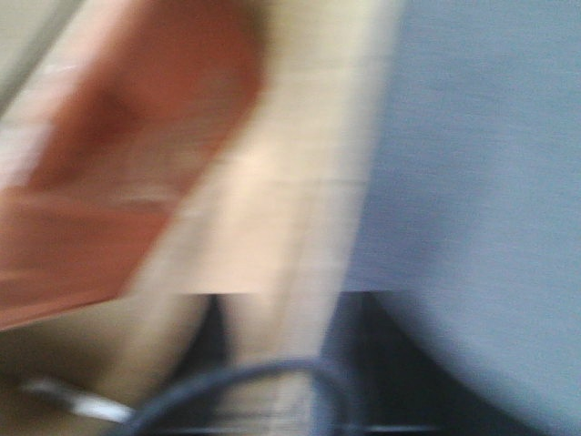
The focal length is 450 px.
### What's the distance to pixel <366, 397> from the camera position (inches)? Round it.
Approx. 3 in

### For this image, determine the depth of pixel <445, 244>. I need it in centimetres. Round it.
Approx. 27 cm

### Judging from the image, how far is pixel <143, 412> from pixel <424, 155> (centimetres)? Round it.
Approx. 24 cm

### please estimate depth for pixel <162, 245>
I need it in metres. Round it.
Approx. 0.30 m

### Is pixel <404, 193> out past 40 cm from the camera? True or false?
False

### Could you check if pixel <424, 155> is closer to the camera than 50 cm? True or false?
True

